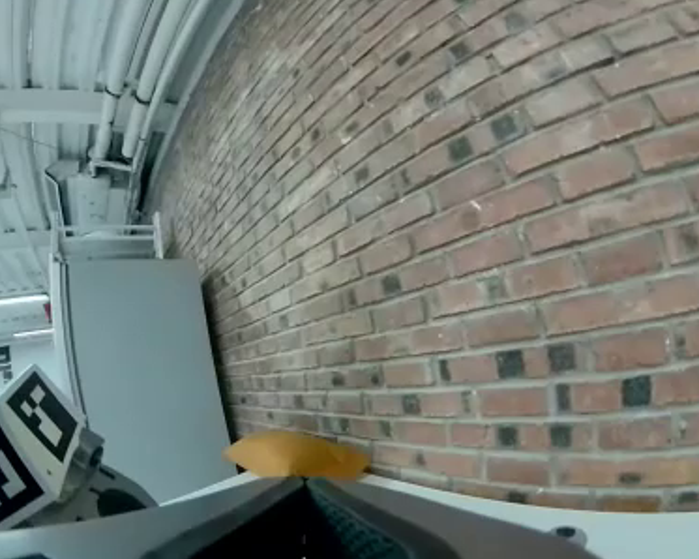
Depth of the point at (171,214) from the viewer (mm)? 1494 mm
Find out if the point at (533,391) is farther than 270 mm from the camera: yes
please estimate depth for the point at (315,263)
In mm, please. 683 mm
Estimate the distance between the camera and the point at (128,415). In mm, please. 662 mm
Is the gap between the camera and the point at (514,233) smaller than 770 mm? yes
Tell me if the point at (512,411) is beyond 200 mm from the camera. yes
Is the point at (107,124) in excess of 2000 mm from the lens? no
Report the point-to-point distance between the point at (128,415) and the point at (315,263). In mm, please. 770 mm
